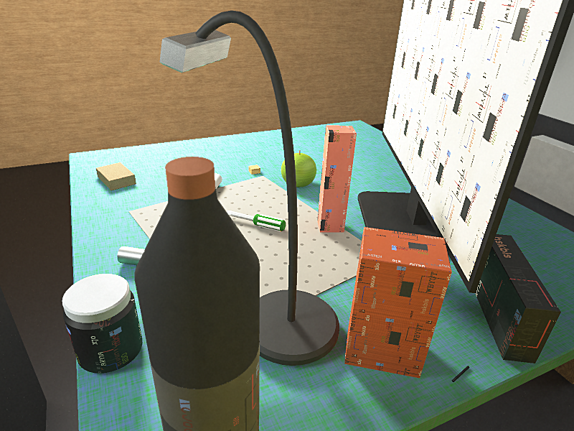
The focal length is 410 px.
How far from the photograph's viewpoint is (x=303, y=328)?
535 millimetres

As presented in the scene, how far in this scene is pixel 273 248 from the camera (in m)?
0.719

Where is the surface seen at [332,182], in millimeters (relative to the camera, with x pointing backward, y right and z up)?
(-718, 79, 57)

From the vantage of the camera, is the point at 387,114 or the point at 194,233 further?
the point at 387,114

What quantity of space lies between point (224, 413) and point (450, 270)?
0.255 meters

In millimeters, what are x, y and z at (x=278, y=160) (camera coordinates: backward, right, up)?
(-1064, -21, 142)

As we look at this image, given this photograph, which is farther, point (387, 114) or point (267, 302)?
point (387, 114)

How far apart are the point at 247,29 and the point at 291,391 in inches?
15.39

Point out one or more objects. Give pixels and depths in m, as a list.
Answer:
- jar [102,322]: 0.451 m
- bottle [201,308]: 0.260 m
- box [336,177]: 0.714 m

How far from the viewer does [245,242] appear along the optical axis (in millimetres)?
290

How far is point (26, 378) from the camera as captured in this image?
1225mm

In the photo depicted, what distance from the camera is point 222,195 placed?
2.900 feet

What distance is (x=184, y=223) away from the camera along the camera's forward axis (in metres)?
0.257

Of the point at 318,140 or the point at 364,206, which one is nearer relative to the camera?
the point at 364,206

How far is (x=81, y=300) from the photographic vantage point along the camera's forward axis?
1.495 ft

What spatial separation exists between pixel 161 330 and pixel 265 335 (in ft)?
0.871

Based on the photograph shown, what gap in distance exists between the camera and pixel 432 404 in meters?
0.469

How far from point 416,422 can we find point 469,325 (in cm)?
18.7
